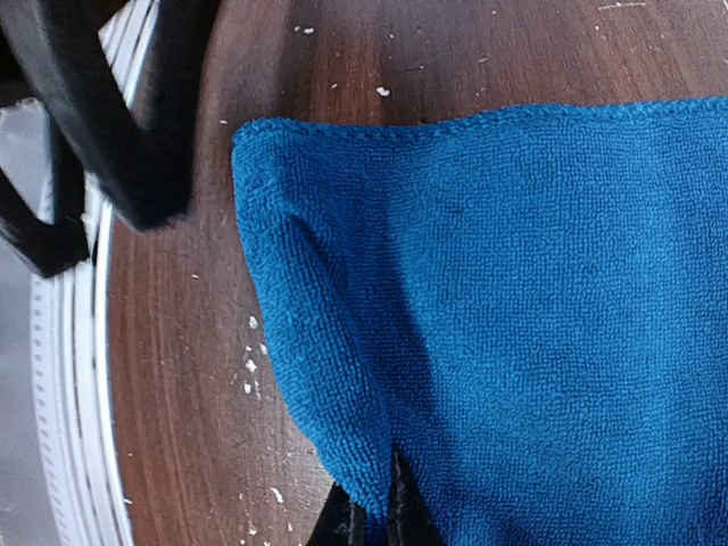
How much is the distance from point (181, 26) to point (191, 66) (m)? Number only. 0.012
Tell me the distance between point (584, 411) and point (421, 292). In m, please. Number only. 0.051
I want to know how far point (316, 405) is from the camera. In m, please. Number only. 0.077
Range to point (421, 292) (m)? Number only. 0.097
checking depth order, point (181, 26) or point (255, 399) nearer the camera? point (181, 26)
0.03 m — is point (584, 411) closer than that to the camera? No.
